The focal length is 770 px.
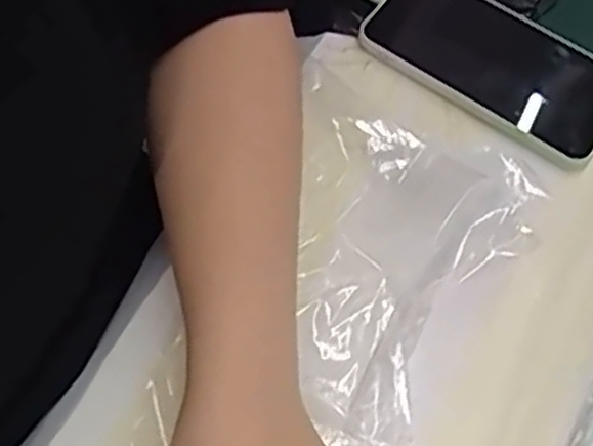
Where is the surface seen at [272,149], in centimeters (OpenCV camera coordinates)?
(-1.1, -3.6, 37.2)

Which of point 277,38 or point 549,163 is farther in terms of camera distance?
point 549,163

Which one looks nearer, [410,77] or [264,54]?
[264,54]

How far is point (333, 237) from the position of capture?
0.422m

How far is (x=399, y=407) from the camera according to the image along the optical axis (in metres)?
0.387

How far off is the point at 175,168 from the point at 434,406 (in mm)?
192

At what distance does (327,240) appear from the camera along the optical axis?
42.1 cm

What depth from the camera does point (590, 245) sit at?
41.1 centimetres

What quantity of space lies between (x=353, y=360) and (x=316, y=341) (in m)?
0.021

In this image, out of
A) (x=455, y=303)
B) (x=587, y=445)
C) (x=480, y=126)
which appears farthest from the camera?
(x=480, y=126)

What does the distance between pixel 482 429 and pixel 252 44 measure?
0.230m

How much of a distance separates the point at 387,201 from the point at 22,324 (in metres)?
0.216

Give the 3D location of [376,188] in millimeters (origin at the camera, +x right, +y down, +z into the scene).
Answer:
(46, -20, 440)

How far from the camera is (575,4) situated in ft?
1.633

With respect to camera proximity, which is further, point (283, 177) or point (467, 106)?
point (467, 106)

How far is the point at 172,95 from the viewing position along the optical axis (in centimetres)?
35.8

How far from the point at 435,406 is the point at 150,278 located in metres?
0.169

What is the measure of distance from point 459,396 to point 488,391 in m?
0.017

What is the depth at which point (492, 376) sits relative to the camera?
1.318 ft

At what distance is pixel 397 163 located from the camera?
0.432 m

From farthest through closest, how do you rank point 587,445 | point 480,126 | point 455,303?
point 480,126 → point 455,303 → point 587,445

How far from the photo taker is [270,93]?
381 mm

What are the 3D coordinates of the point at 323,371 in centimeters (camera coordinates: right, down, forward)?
(1.4, 7.7, 39.8)
